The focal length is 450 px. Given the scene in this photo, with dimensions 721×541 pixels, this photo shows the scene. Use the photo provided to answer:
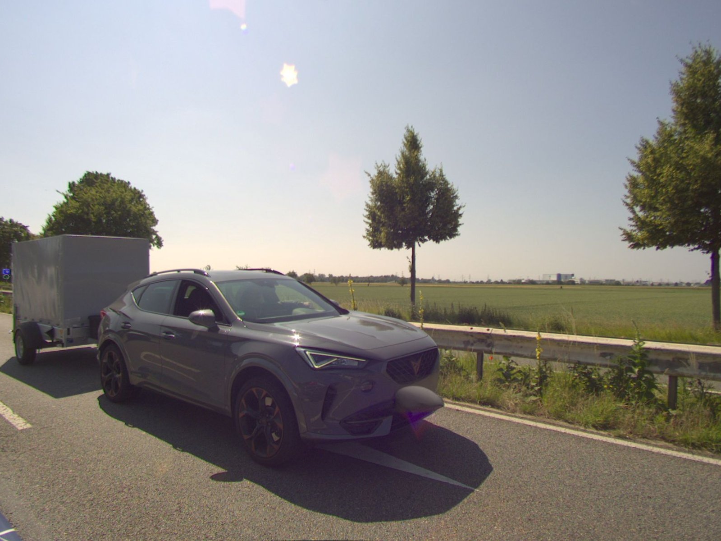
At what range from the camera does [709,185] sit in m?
15.5

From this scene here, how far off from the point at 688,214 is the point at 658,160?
221 centimetres

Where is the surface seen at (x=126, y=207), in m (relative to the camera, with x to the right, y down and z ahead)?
(-23.30, -6.10, 43.01)

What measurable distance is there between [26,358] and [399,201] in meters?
18.3

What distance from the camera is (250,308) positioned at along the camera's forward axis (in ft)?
19.0

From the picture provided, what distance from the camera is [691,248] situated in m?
16.3

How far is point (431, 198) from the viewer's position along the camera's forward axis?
936 inches

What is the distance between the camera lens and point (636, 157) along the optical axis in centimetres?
1840

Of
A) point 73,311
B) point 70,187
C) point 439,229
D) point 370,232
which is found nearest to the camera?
point 73,311

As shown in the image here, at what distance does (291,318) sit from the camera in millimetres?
4161

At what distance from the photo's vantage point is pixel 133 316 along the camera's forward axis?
4.74 metres

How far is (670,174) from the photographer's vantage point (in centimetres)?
1554

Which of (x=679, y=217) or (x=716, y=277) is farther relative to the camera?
(x=716, y=277)

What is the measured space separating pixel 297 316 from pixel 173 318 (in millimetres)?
1687

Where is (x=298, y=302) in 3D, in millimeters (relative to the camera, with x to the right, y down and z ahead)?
(-743, 370, 5302)

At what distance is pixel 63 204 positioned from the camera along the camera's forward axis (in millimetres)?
42938

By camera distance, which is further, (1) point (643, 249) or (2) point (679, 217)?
(1) point (643, 249)

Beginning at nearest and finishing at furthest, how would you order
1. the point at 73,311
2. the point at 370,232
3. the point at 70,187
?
the point at 73,311 < the point at 370,232 < the point at 70,187

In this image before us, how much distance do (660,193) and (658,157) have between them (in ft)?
5.30

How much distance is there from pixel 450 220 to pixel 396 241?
9.06 ft

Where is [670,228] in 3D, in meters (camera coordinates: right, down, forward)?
(10.15, -1.35, 15.64)

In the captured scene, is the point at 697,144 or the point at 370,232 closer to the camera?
the point at 697,144

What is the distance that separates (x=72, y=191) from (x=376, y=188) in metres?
37.9
